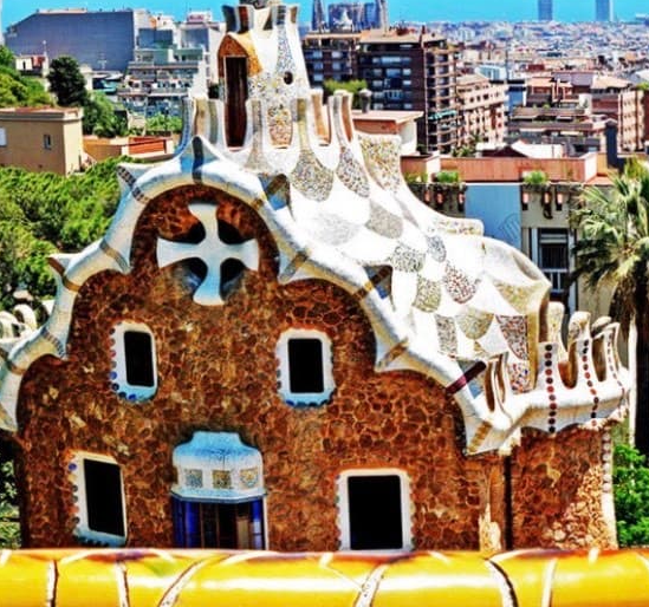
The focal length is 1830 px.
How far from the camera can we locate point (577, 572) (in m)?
6.67

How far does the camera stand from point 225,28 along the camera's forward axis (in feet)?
66.0

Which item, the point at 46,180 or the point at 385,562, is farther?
the point at 46,180

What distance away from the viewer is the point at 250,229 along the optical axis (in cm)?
1779

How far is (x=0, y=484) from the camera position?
29399mm

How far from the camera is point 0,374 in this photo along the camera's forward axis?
19421 mm

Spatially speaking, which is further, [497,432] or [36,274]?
[36,274]

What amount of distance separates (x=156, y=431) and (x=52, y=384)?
1.33 meters

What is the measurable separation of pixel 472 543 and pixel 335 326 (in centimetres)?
258

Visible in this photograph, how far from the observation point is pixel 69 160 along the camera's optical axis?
226ft

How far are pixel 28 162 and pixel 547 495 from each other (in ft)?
173

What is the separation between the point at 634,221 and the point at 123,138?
4627cm

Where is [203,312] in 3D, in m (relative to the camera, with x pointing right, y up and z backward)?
(-1.20, -0.09, -18.12)

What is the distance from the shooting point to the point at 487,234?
119 ft

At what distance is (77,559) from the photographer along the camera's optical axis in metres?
6.98

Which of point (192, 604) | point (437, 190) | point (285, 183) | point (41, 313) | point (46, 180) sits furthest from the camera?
point (46, 180)

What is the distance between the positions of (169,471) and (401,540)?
95.8 inches

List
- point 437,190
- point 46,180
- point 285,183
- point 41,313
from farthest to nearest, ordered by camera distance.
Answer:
point 46,180 > point 437,190 > point 41,313 > point 285,183

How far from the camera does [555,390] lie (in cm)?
1901

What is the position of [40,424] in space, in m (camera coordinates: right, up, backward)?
(-2.98, -1.27, -19.20)

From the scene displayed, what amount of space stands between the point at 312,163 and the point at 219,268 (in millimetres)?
1796

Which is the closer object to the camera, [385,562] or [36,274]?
[385,562]

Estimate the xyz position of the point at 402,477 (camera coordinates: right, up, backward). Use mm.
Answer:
(775, -1731, -18156)
